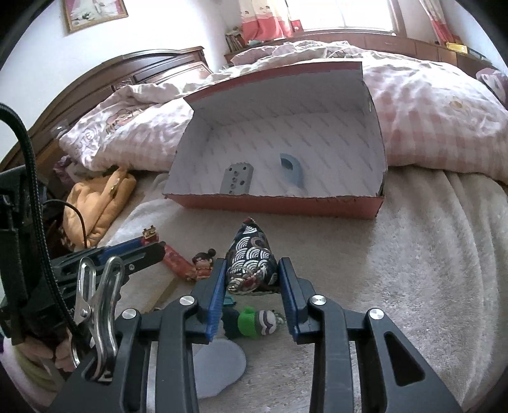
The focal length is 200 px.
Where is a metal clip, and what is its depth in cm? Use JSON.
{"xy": [101, 304], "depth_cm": 5.9}
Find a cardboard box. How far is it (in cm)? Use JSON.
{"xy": [313, 112], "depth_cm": 26.2}
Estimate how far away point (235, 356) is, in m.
0.132
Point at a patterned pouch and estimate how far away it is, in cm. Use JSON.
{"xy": [249, 257], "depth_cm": 11.1}
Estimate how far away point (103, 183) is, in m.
0.497
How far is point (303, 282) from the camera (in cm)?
9.2
